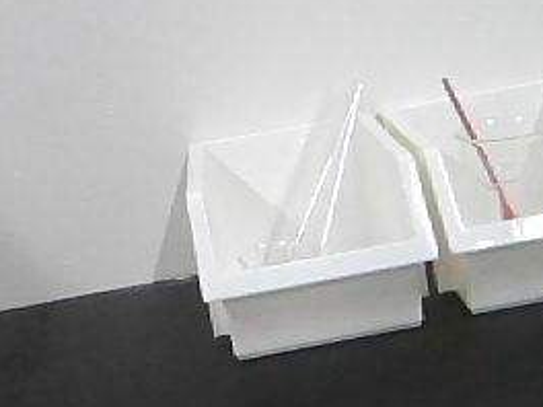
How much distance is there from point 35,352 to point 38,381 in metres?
0.052

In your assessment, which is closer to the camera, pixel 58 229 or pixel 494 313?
pixel 494 313

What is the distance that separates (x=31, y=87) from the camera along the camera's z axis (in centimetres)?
82.4

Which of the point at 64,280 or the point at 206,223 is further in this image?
the point at 64,280

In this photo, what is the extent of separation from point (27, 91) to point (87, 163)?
0.074m

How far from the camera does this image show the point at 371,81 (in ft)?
2.781

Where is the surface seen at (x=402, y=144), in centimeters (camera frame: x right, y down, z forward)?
(9.6, -4.3, 74.4)

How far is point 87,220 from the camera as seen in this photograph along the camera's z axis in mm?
853

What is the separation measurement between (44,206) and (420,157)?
33.0 centimetres

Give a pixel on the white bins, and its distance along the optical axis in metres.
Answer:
(315,315), 0.662 metres

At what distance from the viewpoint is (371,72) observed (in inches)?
33.30

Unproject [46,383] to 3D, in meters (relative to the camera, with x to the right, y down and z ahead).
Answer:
(-0.153, 0.123, 0.696)

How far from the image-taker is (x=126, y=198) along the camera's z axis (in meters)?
0.852

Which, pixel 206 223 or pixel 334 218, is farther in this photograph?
pixel 334 218

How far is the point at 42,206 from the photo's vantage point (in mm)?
848

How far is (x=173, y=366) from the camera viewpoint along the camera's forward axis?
2.237 feet

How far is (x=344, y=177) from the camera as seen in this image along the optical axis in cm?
80.6

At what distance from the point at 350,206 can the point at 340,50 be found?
136 millimetres
